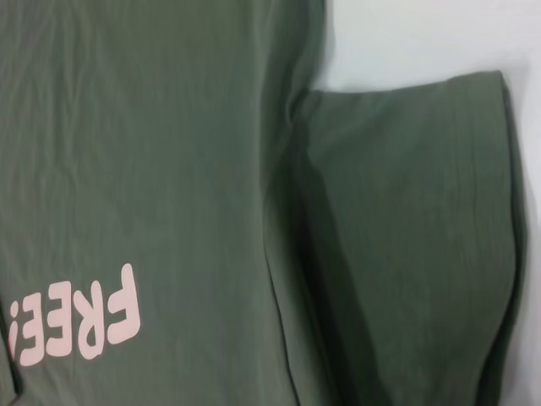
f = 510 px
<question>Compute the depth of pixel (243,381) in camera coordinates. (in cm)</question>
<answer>About 26.3 cm from the camera.</answer>
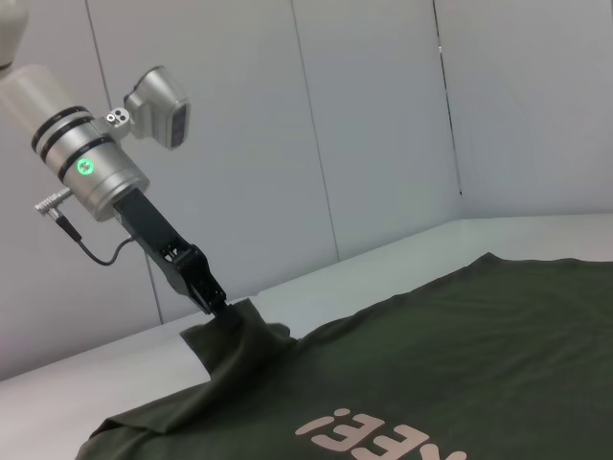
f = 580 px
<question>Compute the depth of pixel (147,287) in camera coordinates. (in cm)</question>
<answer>About 95.8 cm from the camera.</answer>
